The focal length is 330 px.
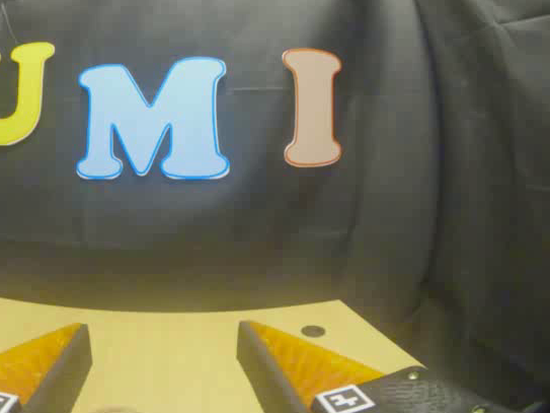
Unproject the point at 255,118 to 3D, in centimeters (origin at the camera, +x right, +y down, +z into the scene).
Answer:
(-3.5, -21.2, 67.8)

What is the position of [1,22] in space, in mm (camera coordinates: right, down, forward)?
(-677, -559, 498)

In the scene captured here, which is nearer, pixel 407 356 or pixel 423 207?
pixel 407 356

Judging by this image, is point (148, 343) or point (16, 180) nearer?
point (148, 343)

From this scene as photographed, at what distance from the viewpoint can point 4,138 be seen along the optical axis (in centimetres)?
55.4

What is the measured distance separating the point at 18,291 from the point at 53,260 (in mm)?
155

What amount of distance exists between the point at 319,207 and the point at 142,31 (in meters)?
0.61

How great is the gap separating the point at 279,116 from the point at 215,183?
8.53 inches

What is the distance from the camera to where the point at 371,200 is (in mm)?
730

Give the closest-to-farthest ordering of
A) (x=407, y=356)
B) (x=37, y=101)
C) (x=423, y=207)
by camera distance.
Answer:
(x=407, y=356) → (x=37, y=101) → (x=423, y=207)

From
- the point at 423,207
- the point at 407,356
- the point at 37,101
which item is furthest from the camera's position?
the point at 423,207

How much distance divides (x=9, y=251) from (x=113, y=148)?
1.307ft

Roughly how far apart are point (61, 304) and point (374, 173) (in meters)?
0.82

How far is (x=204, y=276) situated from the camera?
0.70 metres

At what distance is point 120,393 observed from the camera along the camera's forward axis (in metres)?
0.36

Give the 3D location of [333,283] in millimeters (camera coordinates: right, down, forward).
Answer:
(153, 211, 781)

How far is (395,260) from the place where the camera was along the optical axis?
2.481 feet

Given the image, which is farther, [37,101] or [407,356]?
[37,101]

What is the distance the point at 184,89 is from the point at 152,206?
29.4 cm

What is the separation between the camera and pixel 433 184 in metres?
0.74

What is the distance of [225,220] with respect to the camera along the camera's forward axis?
689mm

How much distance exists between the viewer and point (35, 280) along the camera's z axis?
2.010ft

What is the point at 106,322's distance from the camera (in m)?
0.56
